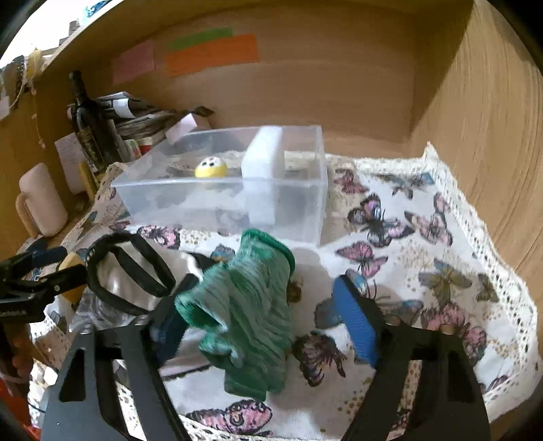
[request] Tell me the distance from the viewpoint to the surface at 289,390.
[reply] 0.102 m
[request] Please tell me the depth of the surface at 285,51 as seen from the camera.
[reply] 0.292 m
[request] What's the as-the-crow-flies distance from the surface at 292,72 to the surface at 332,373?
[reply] 0.442 m
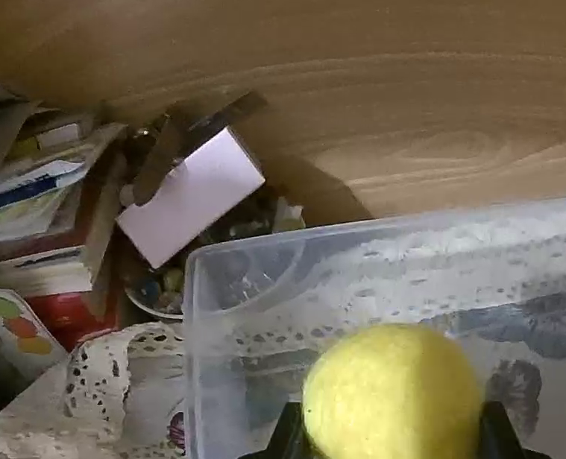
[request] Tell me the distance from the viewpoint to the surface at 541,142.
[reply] 0.309 m
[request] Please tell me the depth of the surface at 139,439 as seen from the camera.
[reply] 0.195 m
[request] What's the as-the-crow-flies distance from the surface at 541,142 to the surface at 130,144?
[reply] 0.287 m
